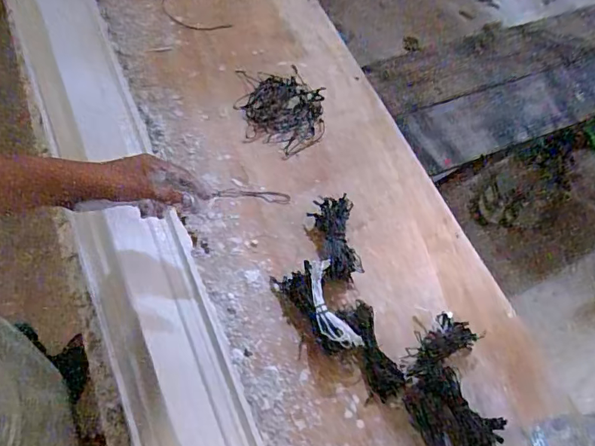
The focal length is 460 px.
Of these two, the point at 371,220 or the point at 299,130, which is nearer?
the point at 371,220

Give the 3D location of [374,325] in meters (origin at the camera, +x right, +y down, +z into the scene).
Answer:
(0.108, 0.146, 0.659)

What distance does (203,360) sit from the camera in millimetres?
571

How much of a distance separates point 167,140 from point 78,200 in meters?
0.319

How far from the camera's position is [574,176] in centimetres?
181.5

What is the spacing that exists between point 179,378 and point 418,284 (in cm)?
37.1

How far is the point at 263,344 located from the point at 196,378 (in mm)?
114

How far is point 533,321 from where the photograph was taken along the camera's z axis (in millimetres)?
1605

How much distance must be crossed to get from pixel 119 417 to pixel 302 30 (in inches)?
29.22

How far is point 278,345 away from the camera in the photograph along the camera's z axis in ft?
2.111

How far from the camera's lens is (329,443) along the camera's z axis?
0.596m

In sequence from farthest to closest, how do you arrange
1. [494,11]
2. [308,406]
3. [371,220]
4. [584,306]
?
[494,11] > [584,306] > [371,220] > [308,406]

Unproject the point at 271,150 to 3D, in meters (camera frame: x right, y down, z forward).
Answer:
(-0.046, -0.126, 0.789)

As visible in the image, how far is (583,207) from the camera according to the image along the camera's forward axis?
1.791 m

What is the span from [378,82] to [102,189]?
3.139 ft

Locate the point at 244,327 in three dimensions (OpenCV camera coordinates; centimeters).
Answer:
(-7.6, 14.9, 64.3)

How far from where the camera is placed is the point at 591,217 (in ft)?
5.842

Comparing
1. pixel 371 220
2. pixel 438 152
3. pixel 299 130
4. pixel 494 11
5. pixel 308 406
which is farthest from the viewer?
pixel 494 11

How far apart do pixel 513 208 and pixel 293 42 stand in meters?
1.288

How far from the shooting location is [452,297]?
699 millimetres

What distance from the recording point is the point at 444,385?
61.7cm

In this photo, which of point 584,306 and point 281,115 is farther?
point 584,306

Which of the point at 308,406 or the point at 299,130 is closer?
the point at 308,406
